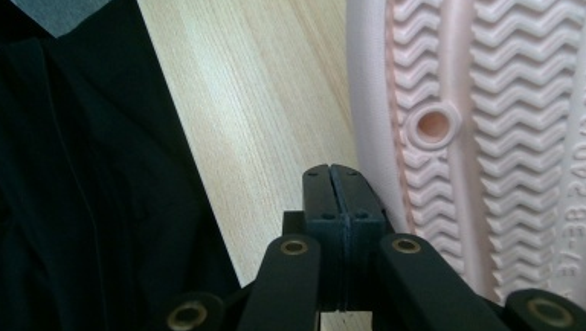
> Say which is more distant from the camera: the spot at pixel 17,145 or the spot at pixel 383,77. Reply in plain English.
Farther: the spot at pixel 17,145
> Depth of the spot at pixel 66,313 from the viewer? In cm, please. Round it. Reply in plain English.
Its depth is about 20 centimeters.
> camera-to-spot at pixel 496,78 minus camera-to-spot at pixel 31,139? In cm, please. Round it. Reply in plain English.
Close to -13 centimeters.
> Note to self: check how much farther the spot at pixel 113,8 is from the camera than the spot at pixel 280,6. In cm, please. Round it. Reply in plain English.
Roughly 10 centimeters.
